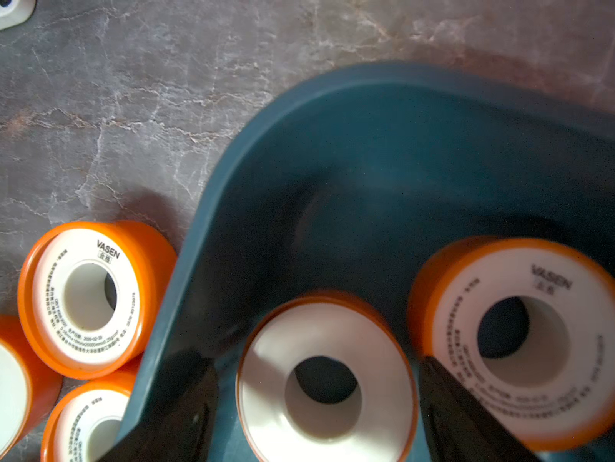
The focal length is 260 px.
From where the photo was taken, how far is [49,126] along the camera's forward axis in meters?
0.16

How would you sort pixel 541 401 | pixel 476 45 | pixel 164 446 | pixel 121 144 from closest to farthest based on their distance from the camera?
pixel 164 446 < pixel 541 401 < pixel 476 45 < pixel 121 144

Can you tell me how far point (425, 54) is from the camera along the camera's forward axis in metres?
0.12

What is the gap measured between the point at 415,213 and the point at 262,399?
0.10m

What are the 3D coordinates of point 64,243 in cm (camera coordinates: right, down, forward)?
(-12.0, 0.6, 13.1)

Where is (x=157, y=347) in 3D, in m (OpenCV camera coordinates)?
(-0.040, 0.029, 0.072)

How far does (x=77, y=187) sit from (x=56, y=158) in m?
0.02

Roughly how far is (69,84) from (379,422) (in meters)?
0.24

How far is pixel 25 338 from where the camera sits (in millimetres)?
142

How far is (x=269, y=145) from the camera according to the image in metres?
0.07

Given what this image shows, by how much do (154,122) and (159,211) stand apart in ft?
0.16

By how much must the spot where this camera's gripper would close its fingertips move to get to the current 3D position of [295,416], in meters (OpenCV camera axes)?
(-0.008, 0.019, 0.007)

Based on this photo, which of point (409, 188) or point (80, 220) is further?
point (80, 220)

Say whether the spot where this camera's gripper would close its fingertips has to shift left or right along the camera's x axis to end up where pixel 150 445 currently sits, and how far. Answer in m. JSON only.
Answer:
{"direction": "left", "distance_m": 0.040}

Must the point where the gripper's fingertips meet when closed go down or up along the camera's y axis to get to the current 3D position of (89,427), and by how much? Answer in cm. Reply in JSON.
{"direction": "down", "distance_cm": 3.9}

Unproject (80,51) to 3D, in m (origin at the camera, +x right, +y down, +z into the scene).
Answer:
(-0.138, -0.101, 0.159)

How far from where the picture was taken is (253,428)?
0.10 metres

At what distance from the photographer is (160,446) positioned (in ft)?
0.21

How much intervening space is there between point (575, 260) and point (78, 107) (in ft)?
0.84

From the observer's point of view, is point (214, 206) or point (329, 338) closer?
point (214, 206)

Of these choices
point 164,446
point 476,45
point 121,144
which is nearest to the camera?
point 164,446

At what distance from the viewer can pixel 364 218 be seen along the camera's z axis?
0.12m

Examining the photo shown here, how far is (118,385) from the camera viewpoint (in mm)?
125

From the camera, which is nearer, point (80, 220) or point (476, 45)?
point (476, 45)

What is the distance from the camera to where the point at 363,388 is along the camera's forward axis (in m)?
0.10

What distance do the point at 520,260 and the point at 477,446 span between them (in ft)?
0.20

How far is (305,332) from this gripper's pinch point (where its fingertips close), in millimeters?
14
